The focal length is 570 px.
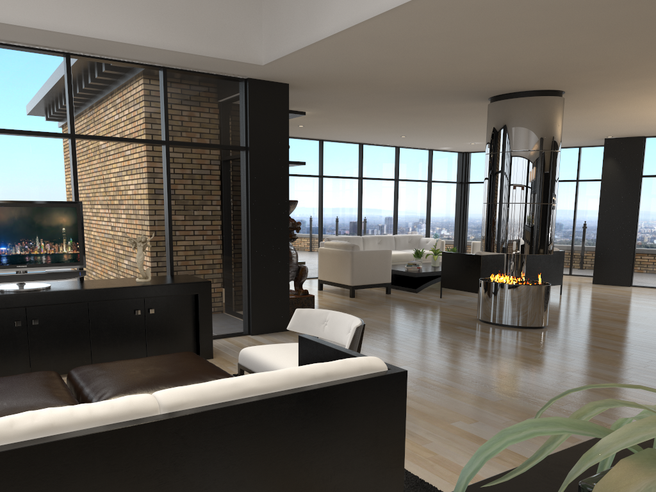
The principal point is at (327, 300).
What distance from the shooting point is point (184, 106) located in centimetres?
563

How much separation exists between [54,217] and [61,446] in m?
3.57

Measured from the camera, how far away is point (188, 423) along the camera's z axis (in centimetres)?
184

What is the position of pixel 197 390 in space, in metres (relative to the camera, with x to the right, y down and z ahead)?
(-0.45, 0.31, 1.93)

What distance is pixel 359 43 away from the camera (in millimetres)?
4615

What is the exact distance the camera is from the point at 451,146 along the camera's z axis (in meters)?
12.1

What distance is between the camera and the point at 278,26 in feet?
16.5

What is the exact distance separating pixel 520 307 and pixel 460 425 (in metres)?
3.40

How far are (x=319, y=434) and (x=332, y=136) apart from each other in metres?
9.14

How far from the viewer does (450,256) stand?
8.80 m

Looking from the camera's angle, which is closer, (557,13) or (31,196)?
(557,13)

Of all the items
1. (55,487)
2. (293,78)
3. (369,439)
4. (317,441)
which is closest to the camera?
(55,487)

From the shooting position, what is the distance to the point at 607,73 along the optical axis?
553 centimetres

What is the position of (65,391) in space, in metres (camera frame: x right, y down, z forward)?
(-1.38, 0.48, 2.96)

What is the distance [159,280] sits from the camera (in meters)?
5.18

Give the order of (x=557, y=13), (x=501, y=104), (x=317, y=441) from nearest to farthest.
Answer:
(x=317, y=441)
(x=557, y=13)
(x=501, y=104)

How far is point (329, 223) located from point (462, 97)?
16.6 feet

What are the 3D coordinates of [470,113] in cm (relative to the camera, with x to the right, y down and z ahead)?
(199, -261, 789)

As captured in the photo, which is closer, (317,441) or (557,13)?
(317,441)

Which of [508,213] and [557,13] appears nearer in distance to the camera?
[557,13]

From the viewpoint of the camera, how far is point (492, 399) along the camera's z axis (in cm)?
426

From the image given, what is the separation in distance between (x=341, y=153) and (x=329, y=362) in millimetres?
9751

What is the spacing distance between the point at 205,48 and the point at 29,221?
6.99ft
